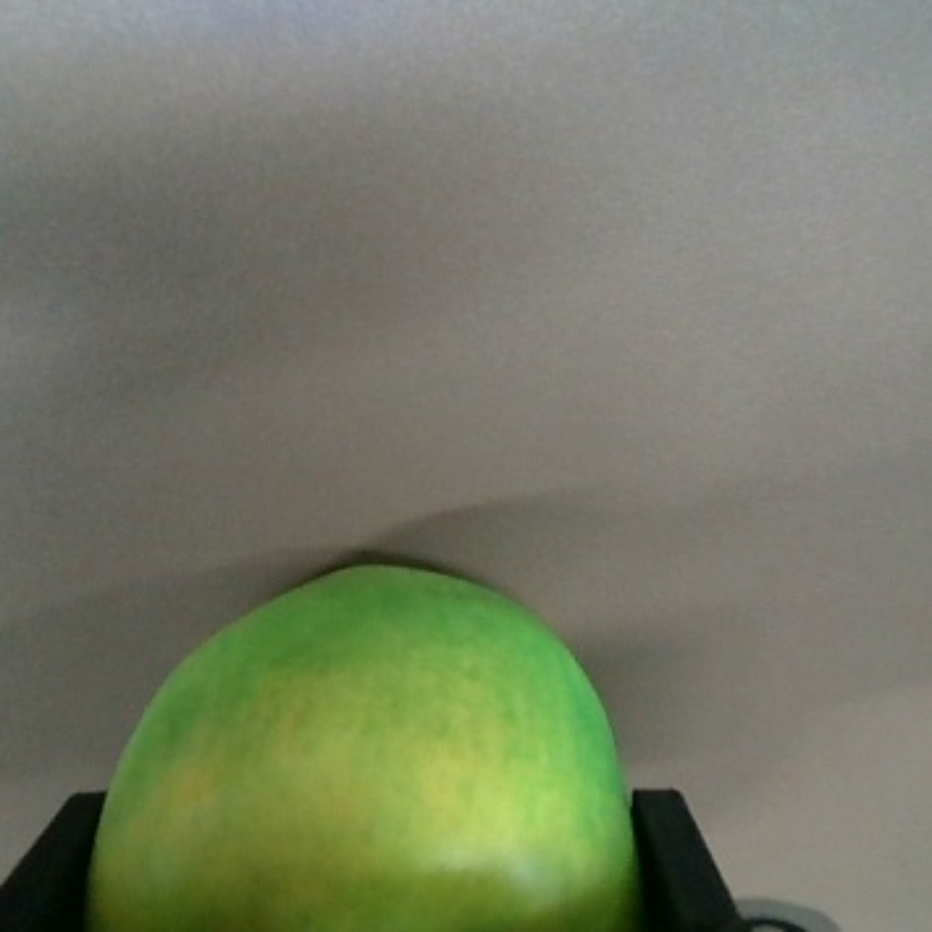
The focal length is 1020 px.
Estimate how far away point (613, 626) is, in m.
0.18
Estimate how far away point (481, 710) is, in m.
0.13
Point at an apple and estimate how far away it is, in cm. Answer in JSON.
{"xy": [366, 862], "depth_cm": 11.7}
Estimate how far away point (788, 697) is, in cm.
18.7
